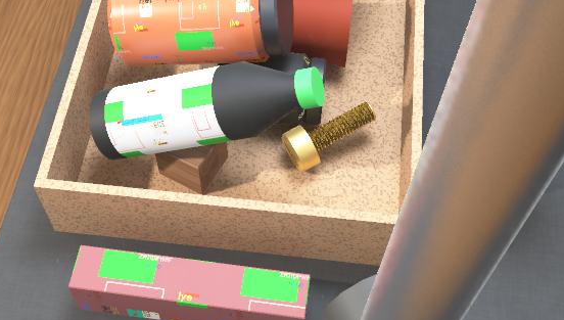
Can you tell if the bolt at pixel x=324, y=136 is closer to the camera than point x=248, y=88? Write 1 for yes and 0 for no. 0
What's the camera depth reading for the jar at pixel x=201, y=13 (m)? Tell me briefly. Approximately 0.636 metres.
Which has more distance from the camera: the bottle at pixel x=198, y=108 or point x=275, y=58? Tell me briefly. Point x=275, y=58 is more distant.
